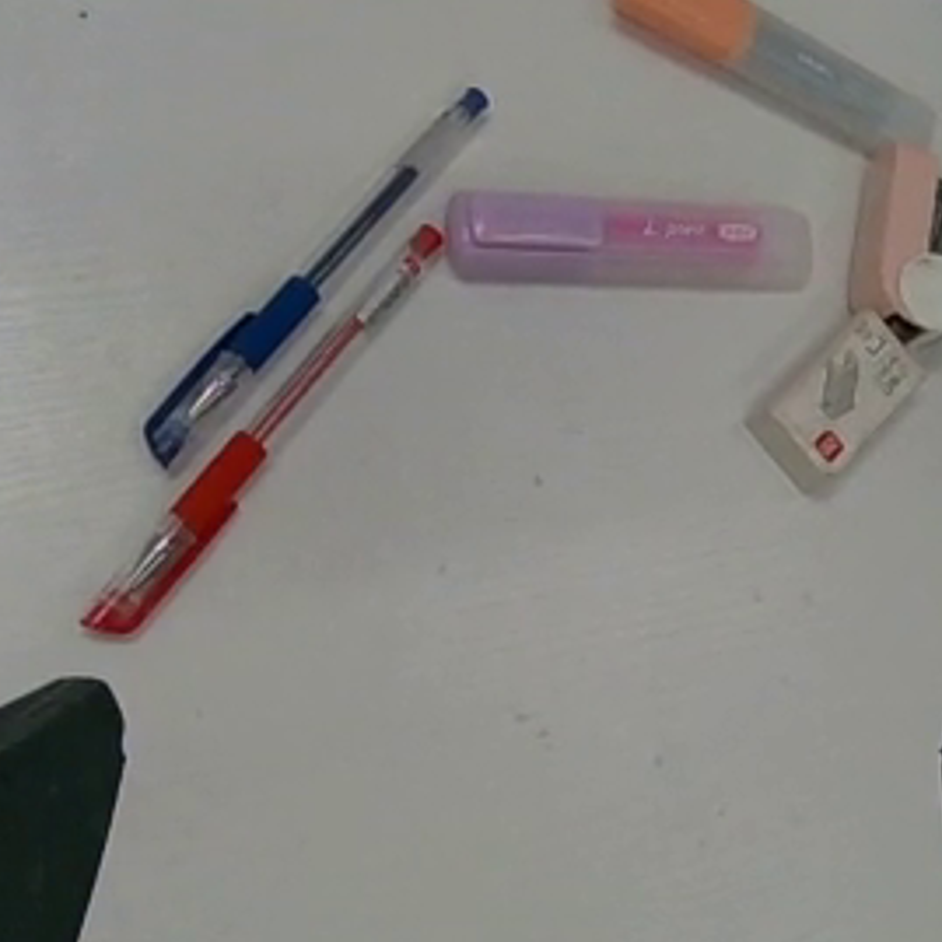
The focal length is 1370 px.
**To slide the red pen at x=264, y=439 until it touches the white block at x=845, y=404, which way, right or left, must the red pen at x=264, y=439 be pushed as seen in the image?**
Right.

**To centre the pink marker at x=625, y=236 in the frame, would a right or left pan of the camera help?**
Right.

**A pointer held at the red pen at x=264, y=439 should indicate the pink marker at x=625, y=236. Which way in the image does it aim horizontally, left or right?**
Right.

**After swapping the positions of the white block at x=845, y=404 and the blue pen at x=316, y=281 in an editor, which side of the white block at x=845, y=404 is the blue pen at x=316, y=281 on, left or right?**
Right.

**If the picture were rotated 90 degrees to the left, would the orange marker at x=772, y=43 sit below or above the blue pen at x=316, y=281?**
Above.

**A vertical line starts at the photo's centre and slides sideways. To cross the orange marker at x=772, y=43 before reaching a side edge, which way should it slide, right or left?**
Right.

